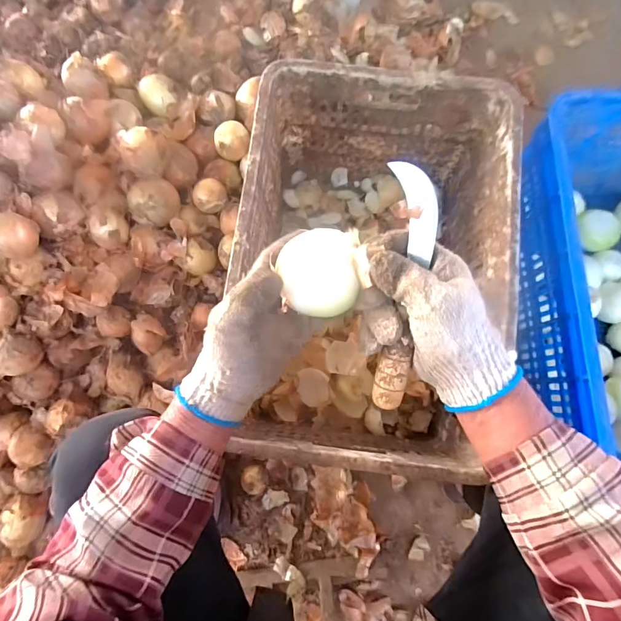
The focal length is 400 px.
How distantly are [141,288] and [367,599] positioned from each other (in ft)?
2.16

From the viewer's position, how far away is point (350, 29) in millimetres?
845

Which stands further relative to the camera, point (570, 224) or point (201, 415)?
point (570, 224)

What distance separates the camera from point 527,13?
927 millimetres

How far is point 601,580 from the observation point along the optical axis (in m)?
0.23

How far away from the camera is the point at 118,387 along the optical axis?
681 millimetres

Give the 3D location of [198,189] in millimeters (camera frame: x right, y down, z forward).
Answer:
(-193, -209, 692)

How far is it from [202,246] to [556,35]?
3.109 ft

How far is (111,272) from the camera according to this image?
0.64 m

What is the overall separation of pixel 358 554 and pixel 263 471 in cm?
21.4

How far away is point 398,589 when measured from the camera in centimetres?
69.0

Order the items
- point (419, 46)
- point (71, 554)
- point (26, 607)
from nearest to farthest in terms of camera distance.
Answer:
point (26, 607)
point (71, 554)
point (419, 46)

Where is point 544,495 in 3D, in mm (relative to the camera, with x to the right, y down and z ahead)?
(150, 118, 256)

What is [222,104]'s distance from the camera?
729mm

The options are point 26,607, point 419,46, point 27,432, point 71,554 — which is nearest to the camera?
point 26,607

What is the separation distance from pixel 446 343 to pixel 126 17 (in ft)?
3.38

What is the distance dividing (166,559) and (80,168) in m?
0.61

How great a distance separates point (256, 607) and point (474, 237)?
54.4 centimetres

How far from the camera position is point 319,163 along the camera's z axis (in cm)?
81.1

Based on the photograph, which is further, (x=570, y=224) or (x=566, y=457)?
(x=570, y=224)

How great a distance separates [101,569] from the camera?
25.6 cm

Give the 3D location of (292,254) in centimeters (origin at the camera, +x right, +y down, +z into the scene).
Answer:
(-1.3, -4.2, 29.8)

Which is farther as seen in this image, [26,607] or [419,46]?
[419,46]
